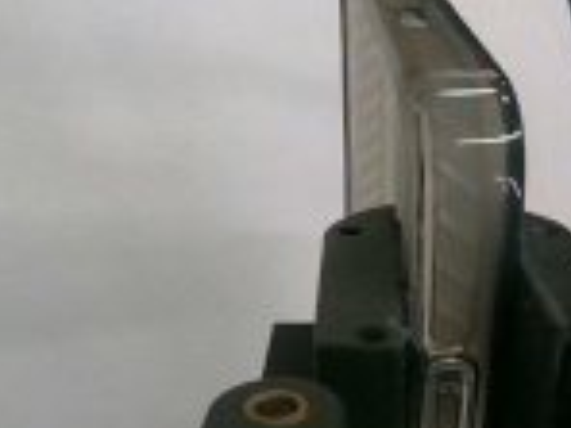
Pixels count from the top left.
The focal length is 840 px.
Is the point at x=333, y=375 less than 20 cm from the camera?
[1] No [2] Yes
2
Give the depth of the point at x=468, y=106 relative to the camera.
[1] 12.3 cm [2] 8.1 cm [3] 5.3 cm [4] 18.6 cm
2
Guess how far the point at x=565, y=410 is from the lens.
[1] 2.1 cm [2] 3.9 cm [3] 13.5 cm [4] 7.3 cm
4
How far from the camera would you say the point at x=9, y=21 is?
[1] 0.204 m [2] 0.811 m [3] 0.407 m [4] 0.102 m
1
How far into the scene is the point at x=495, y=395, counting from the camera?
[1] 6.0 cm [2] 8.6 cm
2
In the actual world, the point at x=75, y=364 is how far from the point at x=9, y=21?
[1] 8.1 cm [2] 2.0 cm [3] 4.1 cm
1
